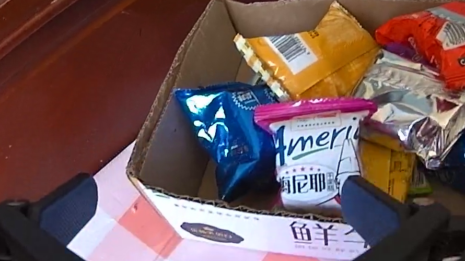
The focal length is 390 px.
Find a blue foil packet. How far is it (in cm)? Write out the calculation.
Position in the image: (219, 111)
Opposite edges: (223, 83), (237, 198)
Span in pixels = √((237 − 223)² + (198 − 83)²) = 116 px
Physical span ≈ 7.0 cm
Depth = focal length × physical span / span in pixels = 390 × 7.0 / 116 = 23.5 cm
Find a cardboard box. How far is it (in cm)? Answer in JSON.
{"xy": [166, 161], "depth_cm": 23.7}
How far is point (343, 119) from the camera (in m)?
0.19
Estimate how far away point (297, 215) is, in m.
0.18
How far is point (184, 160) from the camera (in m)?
0.26
